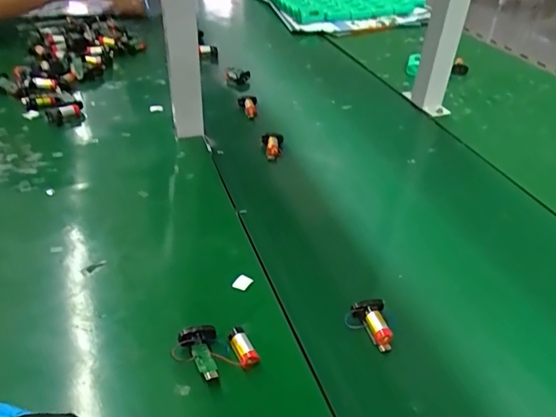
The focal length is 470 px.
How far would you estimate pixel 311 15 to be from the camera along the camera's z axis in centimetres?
122.6

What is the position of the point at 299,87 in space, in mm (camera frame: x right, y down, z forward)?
(42, -232, 908)

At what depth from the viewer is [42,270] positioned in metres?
0.482

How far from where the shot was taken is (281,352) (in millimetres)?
466

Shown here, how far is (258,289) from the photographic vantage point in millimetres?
496

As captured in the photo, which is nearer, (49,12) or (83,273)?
(83,273)

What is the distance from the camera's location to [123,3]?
3.756 feet

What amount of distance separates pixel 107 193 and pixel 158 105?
9.95 inches

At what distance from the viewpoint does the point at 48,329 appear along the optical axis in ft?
1.425

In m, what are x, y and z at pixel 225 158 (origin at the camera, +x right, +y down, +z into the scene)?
(-0.077, -0.074, 0.700)

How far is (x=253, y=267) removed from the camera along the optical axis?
1.667 ft

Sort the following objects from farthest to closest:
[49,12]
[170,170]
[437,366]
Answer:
1. [49,12]
2. [170,170]
3. [437,366]

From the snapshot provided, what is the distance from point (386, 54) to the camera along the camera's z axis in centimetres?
108.3

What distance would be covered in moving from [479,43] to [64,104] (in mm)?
908

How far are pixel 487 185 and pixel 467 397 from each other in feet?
1.137

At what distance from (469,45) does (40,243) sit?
3.313 ft

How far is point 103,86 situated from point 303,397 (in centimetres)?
67.7

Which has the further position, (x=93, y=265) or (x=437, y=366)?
(x=93, y=265)

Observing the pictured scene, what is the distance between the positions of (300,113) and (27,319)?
55.2 cm

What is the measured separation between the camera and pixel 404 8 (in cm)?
136.5

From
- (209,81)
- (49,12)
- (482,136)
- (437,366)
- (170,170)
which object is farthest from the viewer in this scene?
(49,12)

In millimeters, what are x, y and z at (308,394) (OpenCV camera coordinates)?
(30, 180, 460)

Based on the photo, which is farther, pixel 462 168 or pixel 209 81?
pixel 209 81
